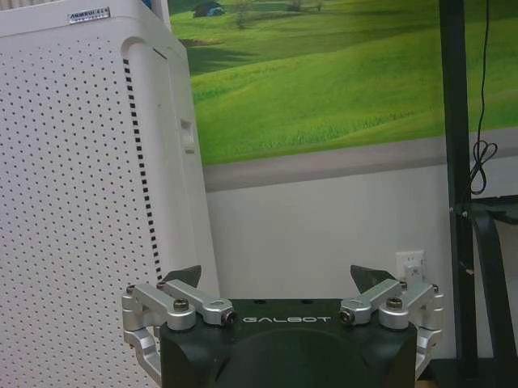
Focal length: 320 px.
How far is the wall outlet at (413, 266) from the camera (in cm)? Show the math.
Actual size ≈ 8.1 cm
Endpoints: (396, 266), (424, 266)
Apparent size = 424 − 396 = 28 px
Distance = focal length × actual size ÷ apparent size = 320 × 8.1 ÷ 28 = 92.6 cm
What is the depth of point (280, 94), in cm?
95.8
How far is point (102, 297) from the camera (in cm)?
56.2
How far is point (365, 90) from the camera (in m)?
0.933
